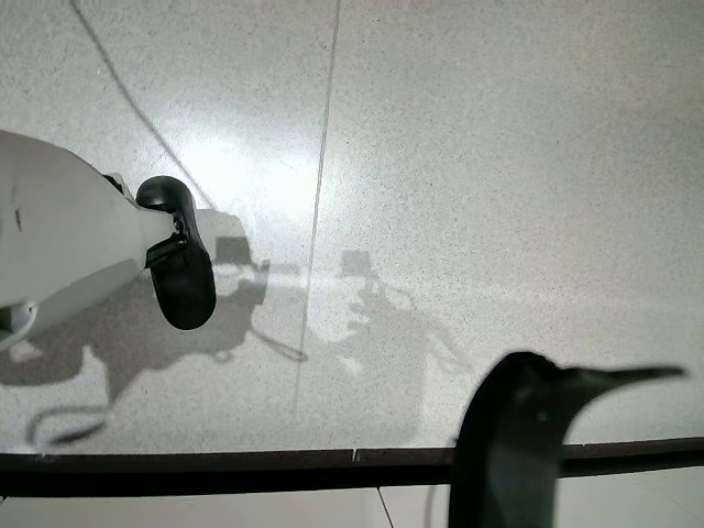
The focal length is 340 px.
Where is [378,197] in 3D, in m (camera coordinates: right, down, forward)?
(0.041, -0.038, 0.279)

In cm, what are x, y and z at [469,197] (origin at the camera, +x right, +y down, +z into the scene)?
(11.6, -3.8, 28.7)

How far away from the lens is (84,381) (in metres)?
0.260

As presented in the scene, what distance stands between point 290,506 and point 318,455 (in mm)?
37

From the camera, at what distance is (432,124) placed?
0.281 meters

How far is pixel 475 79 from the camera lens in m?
0.282

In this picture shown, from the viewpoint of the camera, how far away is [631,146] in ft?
0.984

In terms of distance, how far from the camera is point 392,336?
28.5cm

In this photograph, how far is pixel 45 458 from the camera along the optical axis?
0.830ft

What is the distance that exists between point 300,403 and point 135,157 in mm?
225

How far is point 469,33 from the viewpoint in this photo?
28.0 cm

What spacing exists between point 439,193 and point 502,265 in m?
0.082

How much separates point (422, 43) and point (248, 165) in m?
0.167

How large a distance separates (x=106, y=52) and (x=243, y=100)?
0.323ft

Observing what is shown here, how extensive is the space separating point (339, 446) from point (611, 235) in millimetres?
288

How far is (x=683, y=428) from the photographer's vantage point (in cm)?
32.1

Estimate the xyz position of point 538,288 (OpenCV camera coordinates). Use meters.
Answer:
(0.178, 0.038, 0.298)

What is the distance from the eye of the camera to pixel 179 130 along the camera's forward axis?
0.259m
